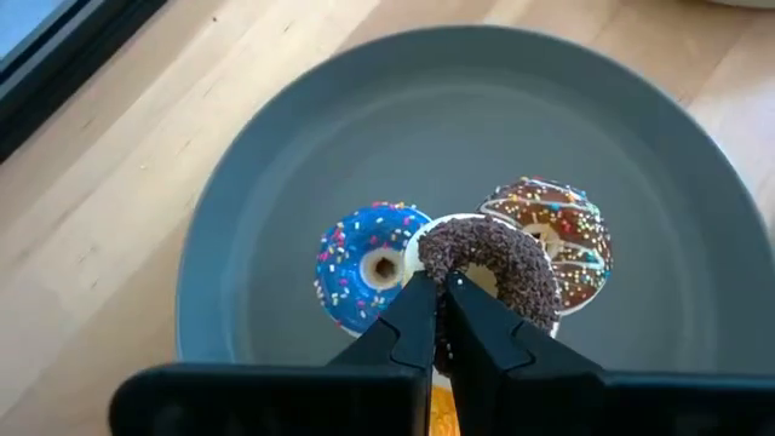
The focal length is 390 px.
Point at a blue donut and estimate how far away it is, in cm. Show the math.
Position in the image: (365, 241)
Endpoints: (336, 322), (386, 203)
Apparent span = √((386 - 336)² + (322 - 203)²) = 129 px
True span ≈ 4.4 cm
Distance = focal length × true span / apparent span = 390 × 4.4 / 129 = 13.3 cm
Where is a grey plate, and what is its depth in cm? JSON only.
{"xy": [451, 109], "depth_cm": 16.3}
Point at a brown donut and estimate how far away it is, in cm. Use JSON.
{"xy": [475, 241], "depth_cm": 10.8}
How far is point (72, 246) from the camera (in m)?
0.17
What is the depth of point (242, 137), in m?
0.15
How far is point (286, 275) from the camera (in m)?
0.15
